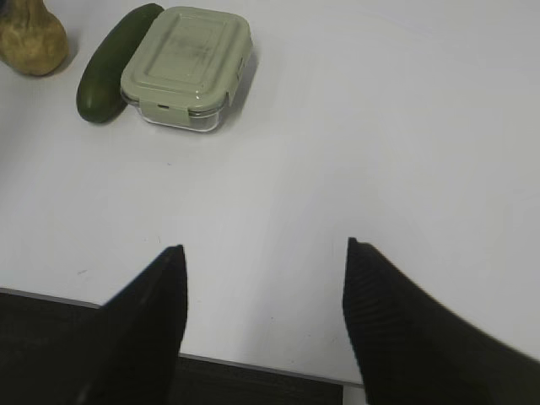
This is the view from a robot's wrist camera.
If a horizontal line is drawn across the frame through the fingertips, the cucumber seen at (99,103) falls above it.
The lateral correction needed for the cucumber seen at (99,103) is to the left.
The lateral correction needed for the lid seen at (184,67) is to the left.
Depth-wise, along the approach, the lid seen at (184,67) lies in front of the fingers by 12.3 inches.
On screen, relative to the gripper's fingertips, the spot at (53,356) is lower.
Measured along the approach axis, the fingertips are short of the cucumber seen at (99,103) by 12.4 inches.
